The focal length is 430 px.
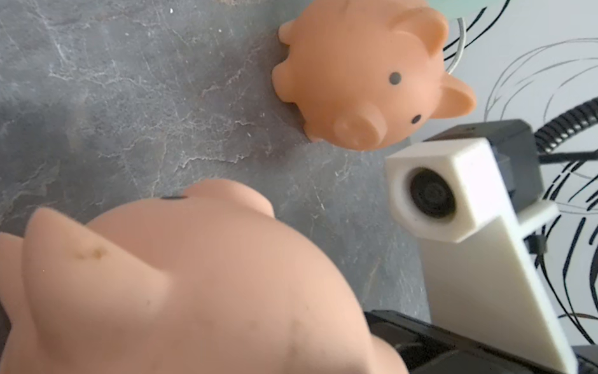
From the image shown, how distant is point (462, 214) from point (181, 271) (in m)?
0.117

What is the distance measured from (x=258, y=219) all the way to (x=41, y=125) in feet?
0.322

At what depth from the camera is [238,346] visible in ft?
0.284

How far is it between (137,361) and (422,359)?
14.0 centimetres

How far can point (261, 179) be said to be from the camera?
28.1 cm

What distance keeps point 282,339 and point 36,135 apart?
114 mm

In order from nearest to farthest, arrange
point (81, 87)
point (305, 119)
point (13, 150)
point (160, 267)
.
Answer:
1. point (160, 267)
2. point (13, 150)
3. point (81, 87)
4. point (305, 119)

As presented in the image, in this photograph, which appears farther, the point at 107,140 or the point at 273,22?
the point at 273,22

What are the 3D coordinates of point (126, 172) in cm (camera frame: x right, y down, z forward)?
(-7.6, -0.5, 17.8)

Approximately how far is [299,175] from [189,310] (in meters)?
0.252

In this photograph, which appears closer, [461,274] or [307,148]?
[461,274]

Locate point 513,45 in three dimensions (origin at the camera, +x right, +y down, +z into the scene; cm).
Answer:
(26.8, -17.8, 65.4)

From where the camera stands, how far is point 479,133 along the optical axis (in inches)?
6.98

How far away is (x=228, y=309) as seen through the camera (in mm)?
88

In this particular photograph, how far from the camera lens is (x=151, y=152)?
194 millimetres

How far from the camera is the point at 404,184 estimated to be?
0.617 ft

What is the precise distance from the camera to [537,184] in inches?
7.36

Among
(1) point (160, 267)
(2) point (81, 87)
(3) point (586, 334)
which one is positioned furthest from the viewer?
(3) point (586, 334)

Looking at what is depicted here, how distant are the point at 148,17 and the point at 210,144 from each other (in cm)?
7.3

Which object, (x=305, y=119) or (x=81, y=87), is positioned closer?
(x=81, y=87)

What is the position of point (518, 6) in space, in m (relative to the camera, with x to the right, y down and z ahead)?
(0.273, -0.224, 0.645)

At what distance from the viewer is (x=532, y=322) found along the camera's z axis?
18.4 cm

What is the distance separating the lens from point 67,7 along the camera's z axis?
161 millimetres
